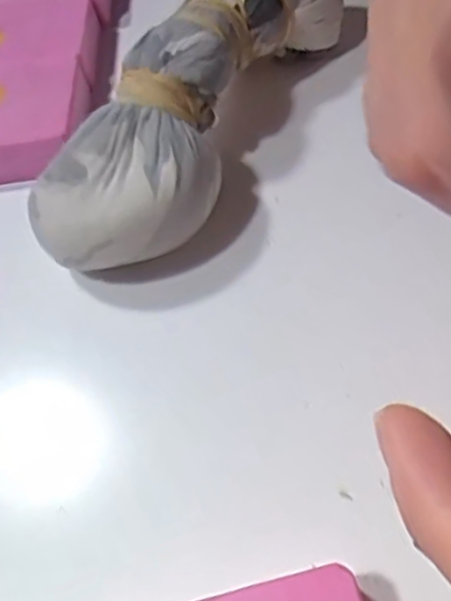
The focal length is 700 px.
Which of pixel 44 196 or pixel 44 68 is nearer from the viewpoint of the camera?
pixel 44 196

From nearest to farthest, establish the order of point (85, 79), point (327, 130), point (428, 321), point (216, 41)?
point (428, 321), point (216, 41), point (327, 130), point (85, 79)

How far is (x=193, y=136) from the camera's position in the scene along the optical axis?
8.87 inches

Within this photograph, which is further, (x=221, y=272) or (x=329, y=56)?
(x=329, y=56)

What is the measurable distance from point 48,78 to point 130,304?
109 mm

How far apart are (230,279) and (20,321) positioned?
0.229 feet

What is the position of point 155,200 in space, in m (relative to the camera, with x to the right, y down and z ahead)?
(-0.021, -0.031, 0.213)

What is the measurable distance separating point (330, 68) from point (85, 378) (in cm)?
15.8

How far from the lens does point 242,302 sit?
225 mm

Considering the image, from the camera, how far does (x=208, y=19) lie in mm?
239

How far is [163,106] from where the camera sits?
0.745 ft

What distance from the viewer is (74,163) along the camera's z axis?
0.219 metres

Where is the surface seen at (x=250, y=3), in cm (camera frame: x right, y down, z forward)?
(0.9, -10.6, 24.4)

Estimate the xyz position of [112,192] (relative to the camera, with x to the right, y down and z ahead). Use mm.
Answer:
(-34, -33, 216)

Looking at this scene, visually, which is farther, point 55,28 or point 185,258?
point 55,28

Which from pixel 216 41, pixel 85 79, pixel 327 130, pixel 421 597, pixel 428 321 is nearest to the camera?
pixel 421 597

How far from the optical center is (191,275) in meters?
0.234

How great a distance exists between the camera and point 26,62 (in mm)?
286

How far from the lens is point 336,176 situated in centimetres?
24.5

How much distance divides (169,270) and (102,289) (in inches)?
0.90

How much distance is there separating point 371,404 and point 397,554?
4.1cm

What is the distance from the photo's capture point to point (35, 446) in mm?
213

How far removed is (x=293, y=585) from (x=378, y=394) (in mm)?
61
